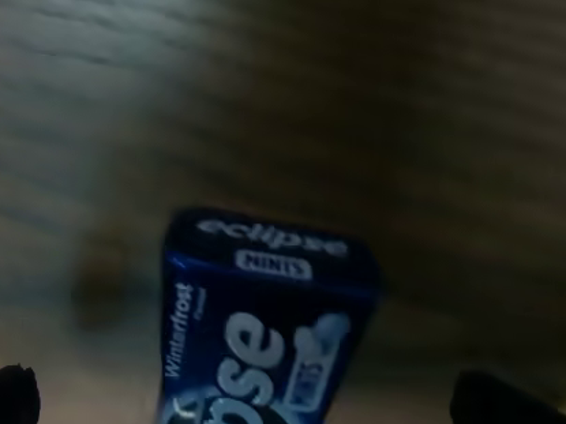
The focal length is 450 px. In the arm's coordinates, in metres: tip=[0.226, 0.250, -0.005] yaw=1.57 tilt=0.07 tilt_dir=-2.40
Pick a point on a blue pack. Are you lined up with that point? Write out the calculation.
Blue pack: at (259, 352)
Going straight down, the gripper lands at: (251, 370)
Gap right in the image ≈ 0.002 m
Gap up in the image ≈ 0.016 m
Image right, in the arm's axes = (cos(yaw), sin(yaw)) = (cos(1.57), sin(1.57)) = (0.001, 1.000)
Image up, in the arm's axes = (-sin(yaw), cos(yaw)) = (-1.000, 0.001)
Move = gap right × image right + gap up × image up = 0.002 × (0.001, 1.000) + 0.016 × (-1.000, 0.001) = (-0.016, 0.002) m
Goal = tip + move = (0.226, 0.250) + (-0.016, 0.002) = (0.210, 0.252) m
Distance to move = √((-0.016)² + 0.002²) = 0.016 m
Lined up (within 0.02 m)? 0.016 < 0.02, so yes
